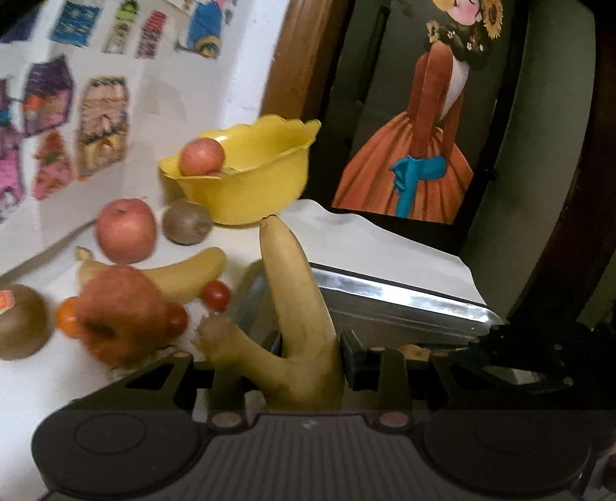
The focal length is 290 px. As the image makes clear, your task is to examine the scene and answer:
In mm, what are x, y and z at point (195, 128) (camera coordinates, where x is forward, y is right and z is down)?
(399, -187, -226)

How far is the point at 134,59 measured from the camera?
0.201 metres

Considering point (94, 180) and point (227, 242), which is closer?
point (94, 180)

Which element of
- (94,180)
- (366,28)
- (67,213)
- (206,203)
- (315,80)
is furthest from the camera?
(366,28)

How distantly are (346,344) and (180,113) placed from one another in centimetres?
39.5

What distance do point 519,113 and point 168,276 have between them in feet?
5.623

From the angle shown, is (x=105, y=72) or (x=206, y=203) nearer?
(x=105, y=72)

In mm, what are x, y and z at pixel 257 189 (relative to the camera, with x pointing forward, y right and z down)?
(312, -60, -88)

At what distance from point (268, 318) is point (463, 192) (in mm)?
1082

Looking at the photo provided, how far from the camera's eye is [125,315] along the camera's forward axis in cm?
13.6

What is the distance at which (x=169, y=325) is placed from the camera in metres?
0.183

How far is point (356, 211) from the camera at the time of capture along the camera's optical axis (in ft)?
2.897

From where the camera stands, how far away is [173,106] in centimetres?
31.8

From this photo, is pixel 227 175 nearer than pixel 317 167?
Yes

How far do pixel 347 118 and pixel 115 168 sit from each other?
61.7 cm

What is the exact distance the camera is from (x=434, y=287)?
37.5cm

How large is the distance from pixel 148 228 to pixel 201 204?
9.7cm

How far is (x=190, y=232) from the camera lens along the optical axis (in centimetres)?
29.2

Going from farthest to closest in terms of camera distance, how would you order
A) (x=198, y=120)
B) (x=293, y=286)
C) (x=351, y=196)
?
(x=351, y=196), (x=198, y=120), (x=293, y=286)

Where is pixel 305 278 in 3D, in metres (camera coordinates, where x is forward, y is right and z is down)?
(0.164, -0.003, 0.007)

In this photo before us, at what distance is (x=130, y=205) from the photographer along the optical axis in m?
0.237

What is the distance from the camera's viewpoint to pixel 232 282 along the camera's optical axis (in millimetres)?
272

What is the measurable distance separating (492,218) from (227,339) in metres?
1.561
